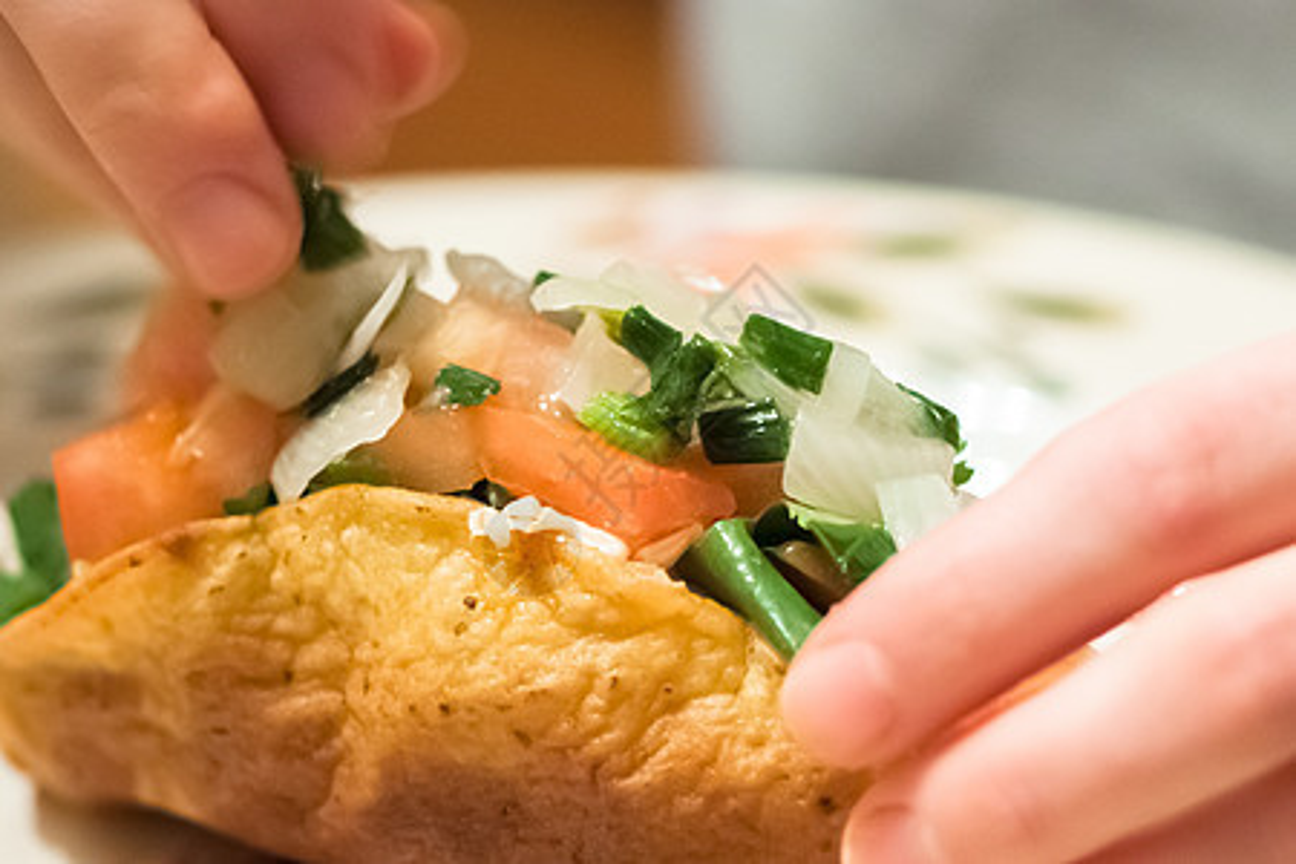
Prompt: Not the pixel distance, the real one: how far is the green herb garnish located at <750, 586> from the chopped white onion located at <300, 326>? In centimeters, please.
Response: ~5.9 centimeters.

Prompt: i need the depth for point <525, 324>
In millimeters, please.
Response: ~231 millimeters.

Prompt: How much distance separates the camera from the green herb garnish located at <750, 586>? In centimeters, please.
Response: ~20.7 centimeters.

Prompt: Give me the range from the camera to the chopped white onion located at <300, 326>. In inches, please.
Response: ~9.1 inches.

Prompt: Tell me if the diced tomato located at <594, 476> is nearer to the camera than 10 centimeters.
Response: No.

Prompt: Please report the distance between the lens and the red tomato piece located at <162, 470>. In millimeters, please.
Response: ~234 millimeters.

